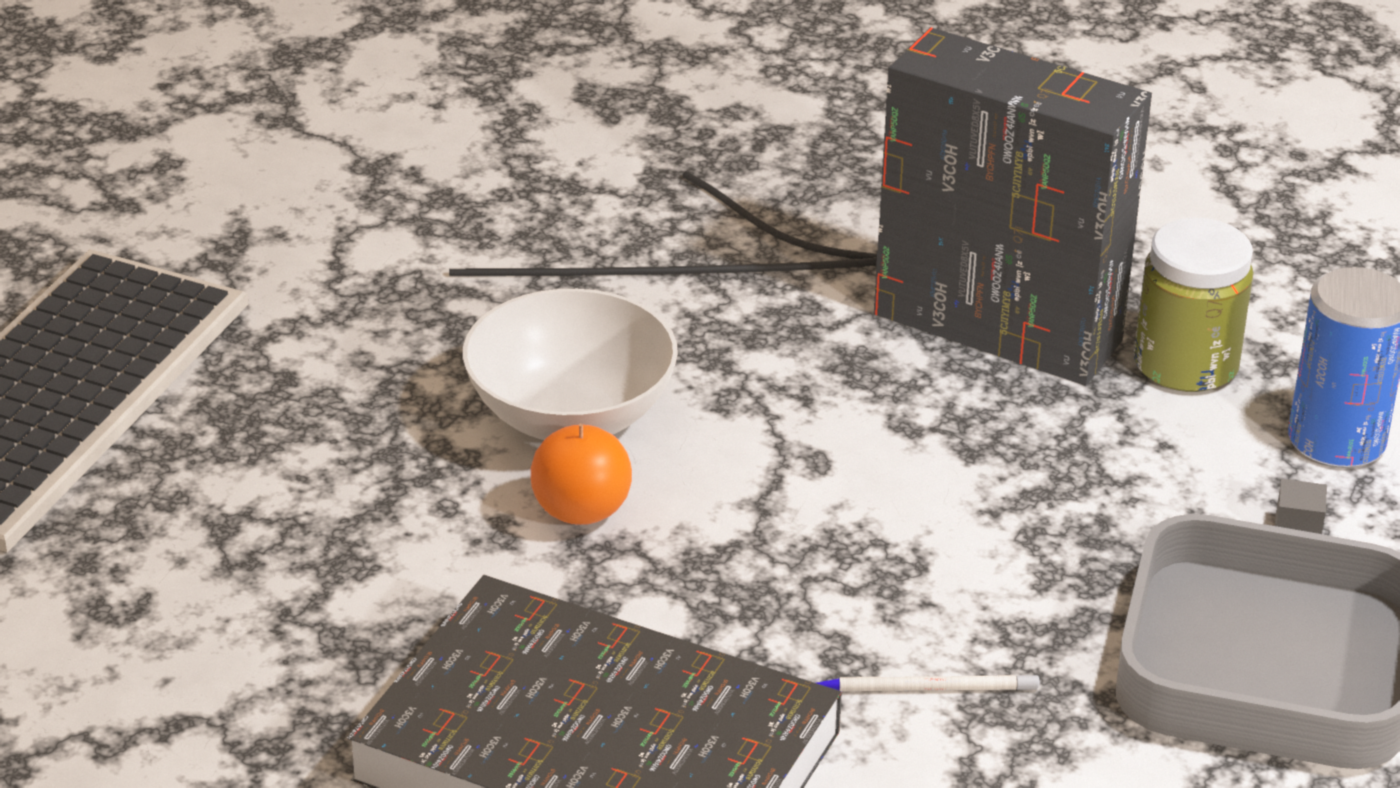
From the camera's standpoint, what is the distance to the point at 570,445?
1968mm

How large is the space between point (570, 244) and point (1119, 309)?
0.41 metres

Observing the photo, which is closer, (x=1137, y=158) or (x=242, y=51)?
(x=1137, y=158)

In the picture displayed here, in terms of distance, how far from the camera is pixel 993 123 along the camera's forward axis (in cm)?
204.9

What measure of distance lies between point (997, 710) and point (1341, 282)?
0.39m

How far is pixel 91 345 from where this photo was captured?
2.12 meters

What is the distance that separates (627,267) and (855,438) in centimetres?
24.7

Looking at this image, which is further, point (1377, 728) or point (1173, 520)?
point (1173, 520)

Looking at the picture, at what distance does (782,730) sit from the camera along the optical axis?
1796mm

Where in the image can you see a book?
(585, 707)

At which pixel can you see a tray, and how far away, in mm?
(1265,641), 1912 mm

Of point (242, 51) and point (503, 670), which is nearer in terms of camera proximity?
point (503, 670)

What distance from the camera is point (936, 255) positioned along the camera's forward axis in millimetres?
2133

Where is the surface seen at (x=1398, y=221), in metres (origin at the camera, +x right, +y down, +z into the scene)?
(0.518, -0.128, 2.297)

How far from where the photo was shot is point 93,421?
80.74 inches

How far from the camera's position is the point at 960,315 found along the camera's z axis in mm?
2150

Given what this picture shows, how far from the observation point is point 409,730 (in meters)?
1.79

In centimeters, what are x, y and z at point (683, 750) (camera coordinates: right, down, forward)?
(-0.9, 20.5, 178.2)

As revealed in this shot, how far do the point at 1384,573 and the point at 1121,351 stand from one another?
0.30m
